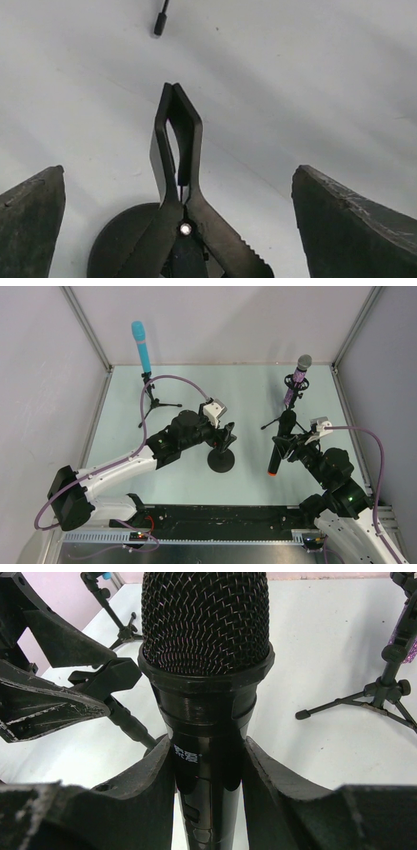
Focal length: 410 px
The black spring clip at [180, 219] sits 0.02 meters from the gripper's fingertips.
